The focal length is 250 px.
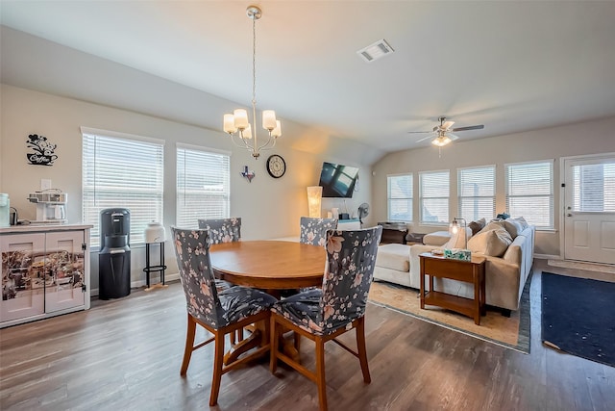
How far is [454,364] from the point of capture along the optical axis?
1.85 meters

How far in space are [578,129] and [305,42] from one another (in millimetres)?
5781

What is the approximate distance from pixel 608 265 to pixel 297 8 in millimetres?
6662

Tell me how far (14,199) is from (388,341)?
160 inches

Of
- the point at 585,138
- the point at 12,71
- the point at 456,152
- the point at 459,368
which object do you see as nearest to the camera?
the point at 459,368

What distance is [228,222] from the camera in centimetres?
291

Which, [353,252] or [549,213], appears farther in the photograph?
[549,213]

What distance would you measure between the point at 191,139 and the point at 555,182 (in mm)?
6956

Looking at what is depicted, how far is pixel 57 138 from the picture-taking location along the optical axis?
2.92 meters

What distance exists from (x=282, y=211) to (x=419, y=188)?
397 cm

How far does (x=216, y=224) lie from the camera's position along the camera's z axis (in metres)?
2.81

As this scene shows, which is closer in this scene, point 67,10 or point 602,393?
point 602,393

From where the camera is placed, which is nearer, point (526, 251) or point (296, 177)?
point (526, 251)

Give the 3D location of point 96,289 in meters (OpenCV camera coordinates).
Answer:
(-2.63, 1.04, 3.14)

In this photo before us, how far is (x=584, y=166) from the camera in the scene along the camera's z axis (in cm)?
480

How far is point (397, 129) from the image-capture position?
5.28 metres

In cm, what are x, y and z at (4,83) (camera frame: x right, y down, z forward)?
(-315, -127, 262)

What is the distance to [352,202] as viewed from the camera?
7.03m

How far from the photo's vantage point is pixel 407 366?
1825 mm

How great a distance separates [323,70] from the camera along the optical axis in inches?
116

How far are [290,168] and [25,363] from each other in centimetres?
441

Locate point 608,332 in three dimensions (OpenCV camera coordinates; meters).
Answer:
(2.68, 1.13, 2.24)

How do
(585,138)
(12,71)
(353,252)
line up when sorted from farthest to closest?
(585,138)
(12,71)
(353,252)
